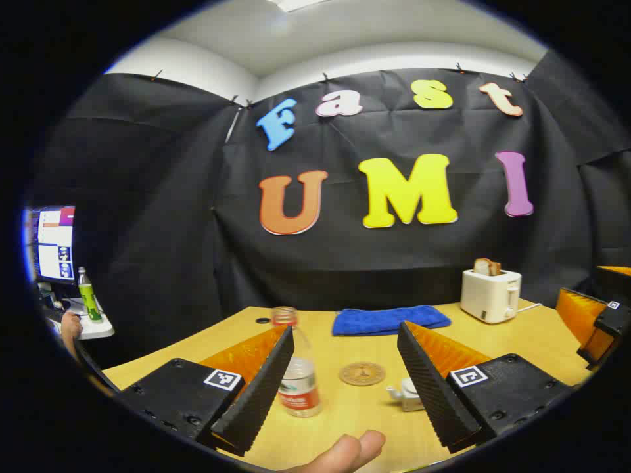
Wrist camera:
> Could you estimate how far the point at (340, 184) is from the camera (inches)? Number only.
30
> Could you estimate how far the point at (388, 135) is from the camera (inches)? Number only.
28
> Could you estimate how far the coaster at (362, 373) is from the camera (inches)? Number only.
12
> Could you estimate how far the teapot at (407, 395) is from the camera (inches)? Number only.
8
